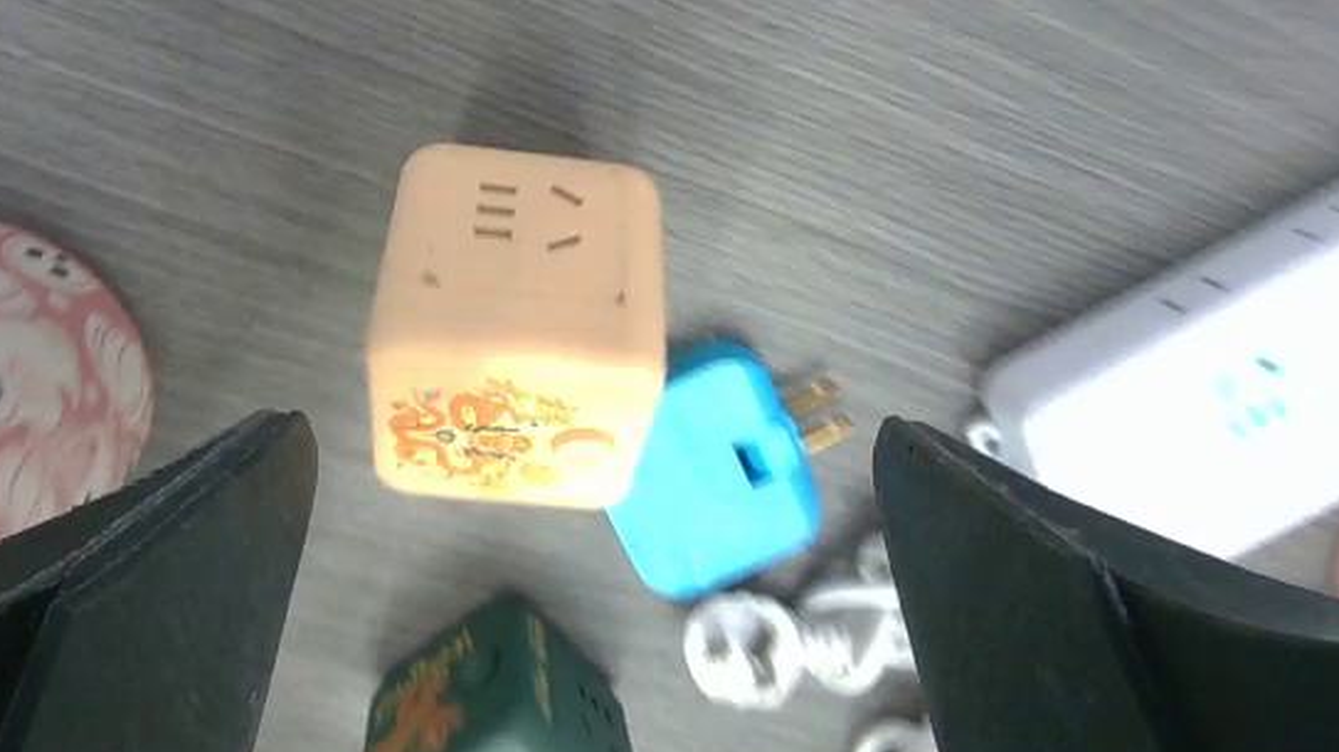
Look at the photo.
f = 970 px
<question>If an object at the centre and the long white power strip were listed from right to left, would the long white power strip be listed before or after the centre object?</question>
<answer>before</answer>
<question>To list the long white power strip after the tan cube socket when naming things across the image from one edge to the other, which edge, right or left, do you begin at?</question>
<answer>left</answer>
